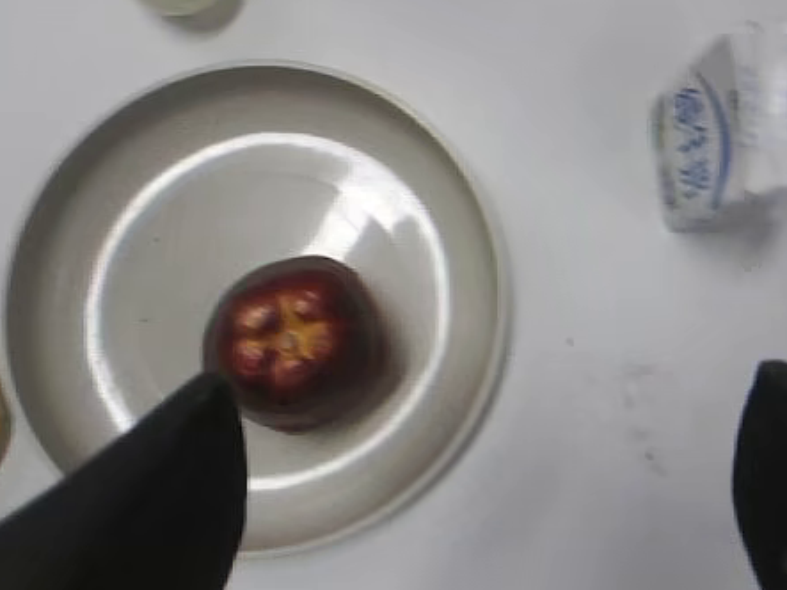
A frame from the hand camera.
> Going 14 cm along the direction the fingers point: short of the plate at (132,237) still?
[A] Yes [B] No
[A] Yes
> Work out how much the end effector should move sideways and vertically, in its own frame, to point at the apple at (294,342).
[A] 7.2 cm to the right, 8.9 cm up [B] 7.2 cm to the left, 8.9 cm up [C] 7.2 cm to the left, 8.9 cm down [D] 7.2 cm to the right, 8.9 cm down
[C] 7.2 cm to the left, 8.9 cm down
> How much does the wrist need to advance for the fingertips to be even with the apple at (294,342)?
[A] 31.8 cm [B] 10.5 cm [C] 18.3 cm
[C] 18.3 cm
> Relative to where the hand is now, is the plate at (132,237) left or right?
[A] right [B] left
[B] left
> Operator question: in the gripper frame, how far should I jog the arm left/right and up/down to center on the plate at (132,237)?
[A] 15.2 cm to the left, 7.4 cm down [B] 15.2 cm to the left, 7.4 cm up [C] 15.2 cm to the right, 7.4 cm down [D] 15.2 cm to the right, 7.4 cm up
[A] 15.2 cm to the left, 7.4 cm down
